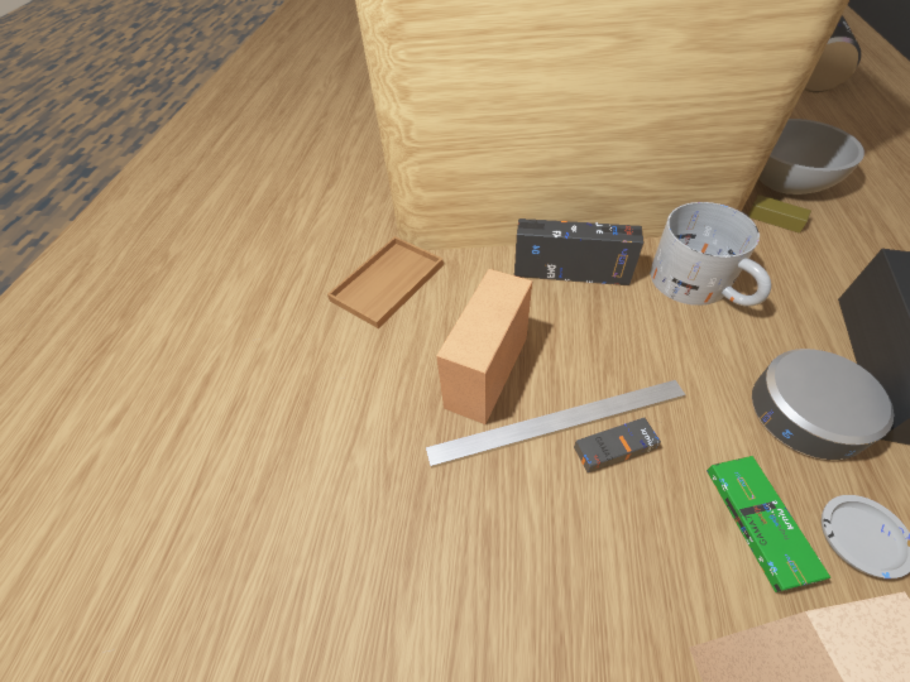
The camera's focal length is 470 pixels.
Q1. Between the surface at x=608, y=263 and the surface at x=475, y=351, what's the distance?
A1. 199 mm

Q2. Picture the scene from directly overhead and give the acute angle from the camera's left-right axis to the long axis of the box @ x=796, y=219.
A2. 35 deg

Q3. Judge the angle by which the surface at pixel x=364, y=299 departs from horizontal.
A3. 0 deg

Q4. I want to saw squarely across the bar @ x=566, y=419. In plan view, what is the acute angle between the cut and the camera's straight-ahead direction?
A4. 15 deg

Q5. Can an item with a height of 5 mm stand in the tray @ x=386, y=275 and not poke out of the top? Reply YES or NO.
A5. YES

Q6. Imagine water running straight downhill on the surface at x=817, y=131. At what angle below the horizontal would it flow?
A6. 84 deg

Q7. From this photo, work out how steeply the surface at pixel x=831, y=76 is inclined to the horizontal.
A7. 90 deg

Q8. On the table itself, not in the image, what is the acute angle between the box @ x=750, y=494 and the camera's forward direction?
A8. 8 deg

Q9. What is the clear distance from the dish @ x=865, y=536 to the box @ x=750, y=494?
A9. 16 mm

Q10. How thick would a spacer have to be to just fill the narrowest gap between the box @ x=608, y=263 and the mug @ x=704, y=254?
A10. 21 mm

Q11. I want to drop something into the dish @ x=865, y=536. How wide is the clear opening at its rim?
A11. 45 mm

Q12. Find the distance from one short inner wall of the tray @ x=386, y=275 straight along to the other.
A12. 103 mm

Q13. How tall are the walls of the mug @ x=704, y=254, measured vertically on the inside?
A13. 61 mm

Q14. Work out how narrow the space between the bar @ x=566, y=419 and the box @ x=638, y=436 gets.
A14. 12 mm

